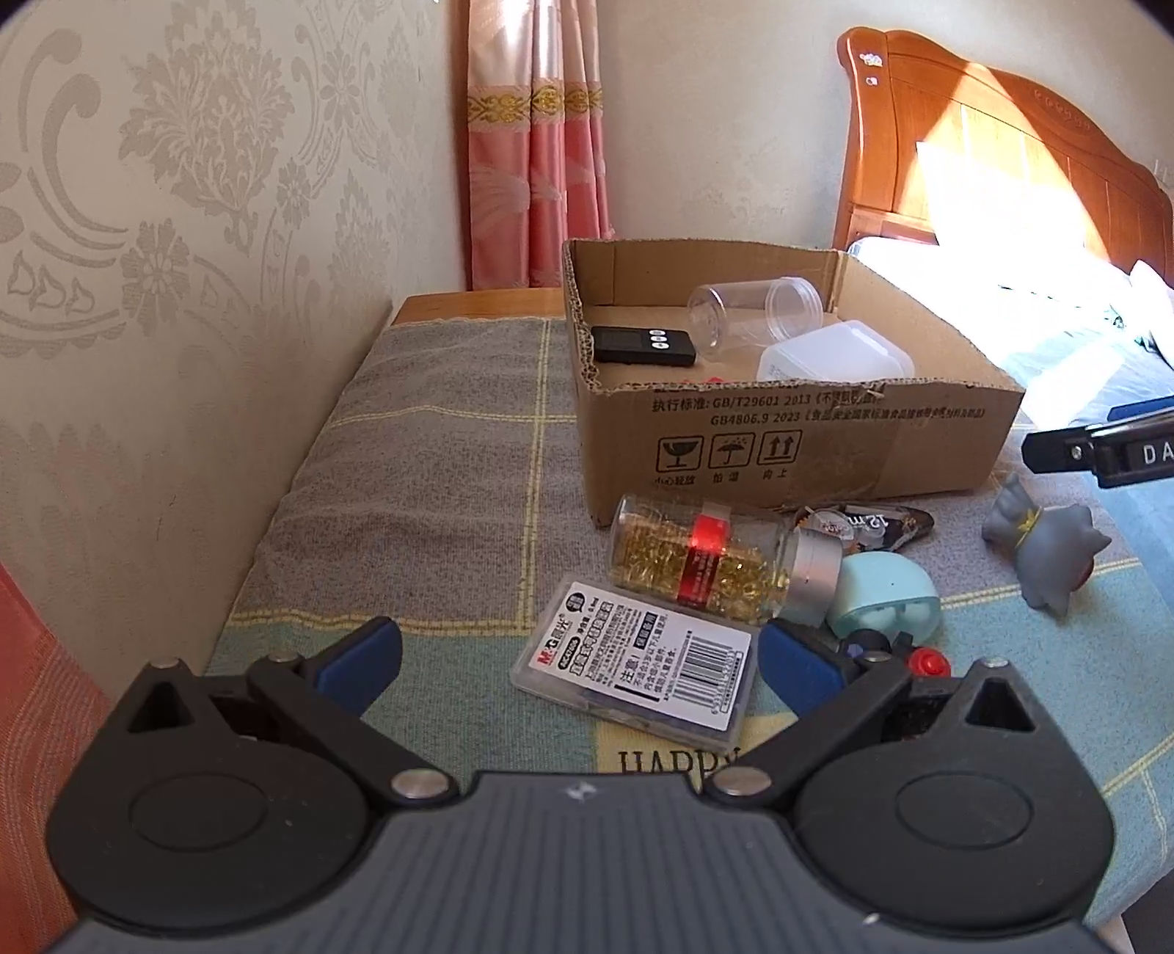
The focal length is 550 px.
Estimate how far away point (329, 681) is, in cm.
9.5
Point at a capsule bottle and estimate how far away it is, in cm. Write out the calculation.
Pixel: (720, 555)
Edges: (711, 613), (735, 508)
Apparent size = sqrt((735 - 711)**2 + (613 - 508)**2) = 108 px
Actual size ~ 4.3 cm
Distance = focal length * actual size / apparent size = 550 * 4.3 / 108 = 21.9 cm
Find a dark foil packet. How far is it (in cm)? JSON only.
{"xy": [874, 525], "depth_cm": 24.9}
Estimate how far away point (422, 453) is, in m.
0.30
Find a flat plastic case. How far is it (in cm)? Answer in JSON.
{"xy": [643, 661], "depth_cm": 19.9}
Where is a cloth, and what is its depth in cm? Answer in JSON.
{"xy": [441, 470], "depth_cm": 28.9}
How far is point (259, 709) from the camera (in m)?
0.08
